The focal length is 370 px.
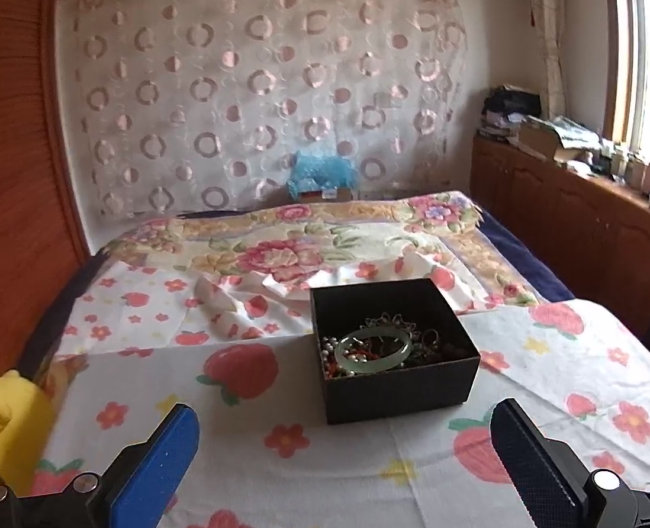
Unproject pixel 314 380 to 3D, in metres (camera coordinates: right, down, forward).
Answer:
(-0.011, 0.107, 0.324)

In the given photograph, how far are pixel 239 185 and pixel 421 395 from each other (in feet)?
6.378

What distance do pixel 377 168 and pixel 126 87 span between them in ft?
5.081

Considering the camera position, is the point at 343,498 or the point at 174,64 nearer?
the point at 343,498

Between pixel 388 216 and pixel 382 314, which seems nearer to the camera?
pixel 382 314

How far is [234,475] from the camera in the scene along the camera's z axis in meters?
0.236

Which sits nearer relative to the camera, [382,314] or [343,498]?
[343,498]

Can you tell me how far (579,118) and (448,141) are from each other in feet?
2.754

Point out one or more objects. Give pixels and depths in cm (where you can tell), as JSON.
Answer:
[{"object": "floral blanket", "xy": [299, 250], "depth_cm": 118.5}, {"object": "cluttered wooden cabinet", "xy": [613, 208], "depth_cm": 111.3}, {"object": "black open box", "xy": [394, 392], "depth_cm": 26.6}, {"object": "strawberry-print cloth", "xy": [323, 492], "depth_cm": 22.3}, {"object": "pale green bangle", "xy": [375, 350]}]

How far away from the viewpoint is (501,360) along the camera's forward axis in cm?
33.1

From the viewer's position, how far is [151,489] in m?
0.071

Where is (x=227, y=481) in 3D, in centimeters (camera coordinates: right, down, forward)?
(-7.6, 16.1, 23.1)

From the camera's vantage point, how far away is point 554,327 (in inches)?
14.58

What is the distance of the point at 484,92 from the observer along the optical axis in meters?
1.965

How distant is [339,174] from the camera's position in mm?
2027

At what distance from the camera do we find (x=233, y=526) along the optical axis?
198 mm

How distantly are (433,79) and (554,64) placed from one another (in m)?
0.741

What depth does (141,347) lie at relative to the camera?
2.319 feet
